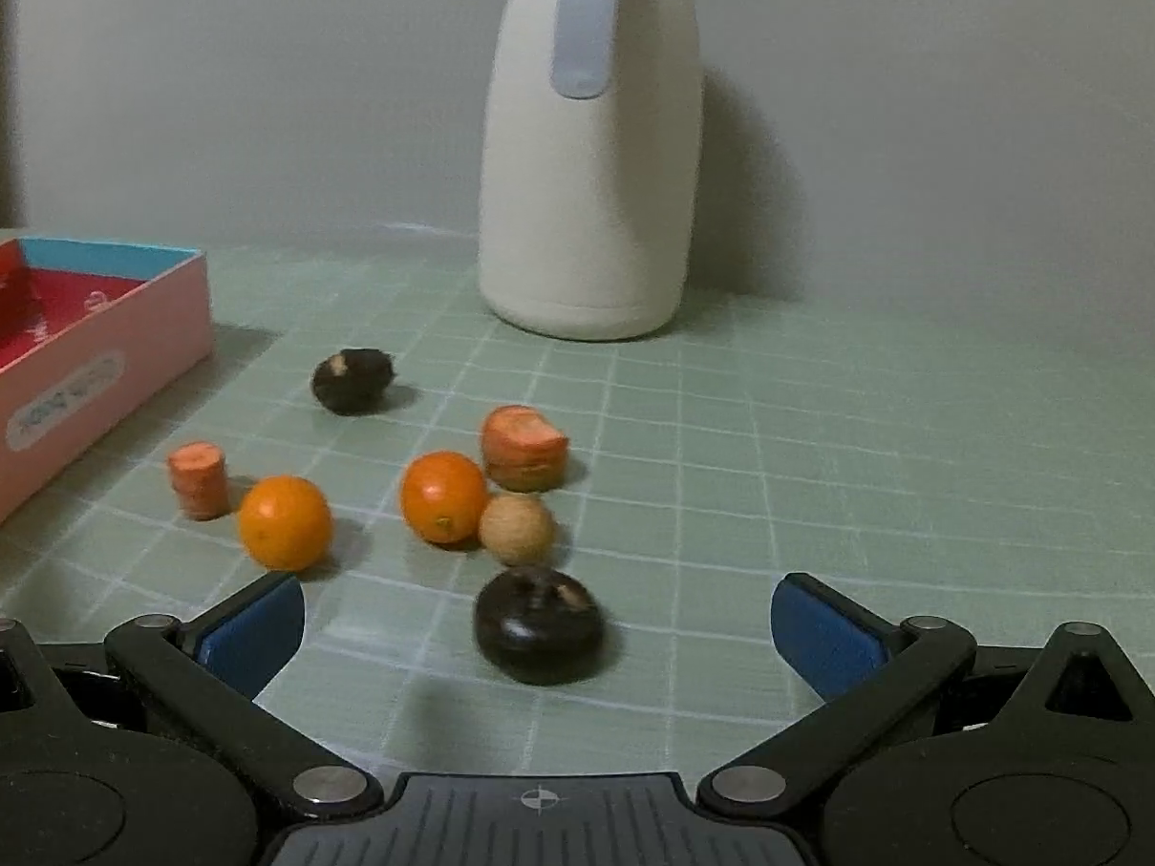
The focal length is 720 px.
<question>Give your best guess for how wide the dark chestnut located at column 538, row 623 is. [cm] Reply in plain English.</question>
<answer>The real width of the dark chestnut located at column 538, row 623 is roughly 3.7 cm.</answer>
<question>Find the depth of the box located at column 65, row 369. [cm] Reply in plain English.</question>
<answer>Relative to the camera, the box located at column 65, row 369 sits at a depth of 25.5 cm.</answer>
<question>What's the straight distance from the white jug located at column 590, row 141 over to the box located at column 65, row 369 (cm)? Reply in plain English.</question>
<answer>distance from the white jug located at column 590, row 141 to the box located at column 65, row 369 is roughly 27.6 cm</answer>
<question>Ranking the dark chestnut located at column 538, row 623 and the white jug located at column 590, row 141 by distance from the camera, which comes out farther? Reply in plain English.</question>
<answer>Checking the dark chestnut located at column 538, row 623 against the white jug located at column 590, row 141, the farther from the camera turns out to be the white jug.</answer>
